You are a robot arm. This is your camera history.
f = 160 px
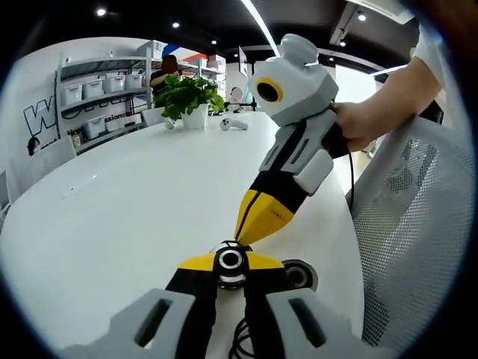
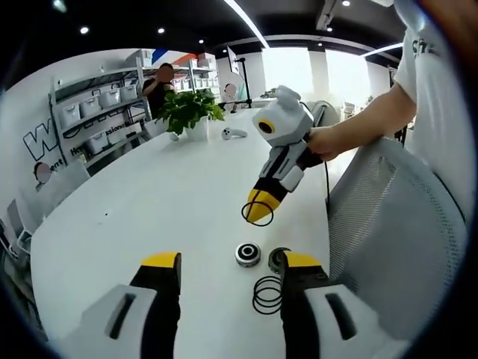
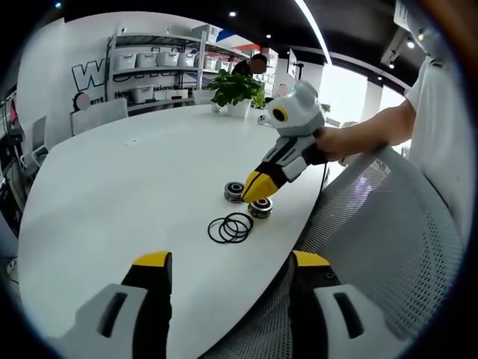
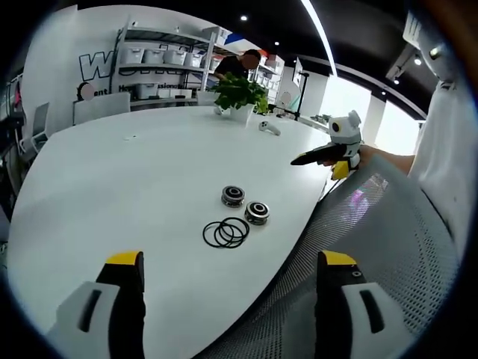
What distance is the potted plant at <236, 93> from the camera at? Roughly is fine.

3 ft

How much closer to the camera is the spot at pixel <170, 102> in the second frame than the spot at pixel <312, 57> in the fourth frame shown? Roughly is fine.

9 ft

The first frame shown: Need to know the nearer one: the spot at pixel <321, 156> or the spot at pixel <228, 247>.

the spot at pixel <321, 156>

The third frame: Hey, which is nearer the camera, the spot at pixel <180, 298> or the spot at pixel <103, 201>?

the spot at pixel <180, 298>

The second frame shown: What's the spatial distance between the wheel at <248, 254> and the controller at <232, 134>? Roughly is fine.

2 ft

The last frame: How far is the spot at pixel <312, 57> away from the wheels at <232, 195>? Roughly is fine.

19 ft

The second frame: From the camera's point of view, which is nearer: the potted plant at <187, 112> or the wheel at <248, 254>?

the wheel

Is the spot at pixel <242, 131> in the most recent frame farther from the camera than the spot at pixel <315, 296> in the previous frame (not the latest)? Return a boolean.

true

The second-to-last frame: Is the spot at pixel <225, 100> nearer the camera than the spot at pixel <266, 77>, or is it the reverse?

the spot at pixel <225, 100>

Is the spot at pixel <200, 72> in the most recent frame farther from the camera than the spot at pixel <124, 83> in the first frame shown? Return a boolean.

true

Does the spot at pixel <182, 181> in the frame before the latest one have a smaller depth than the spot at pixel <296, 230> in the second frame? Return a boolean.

false

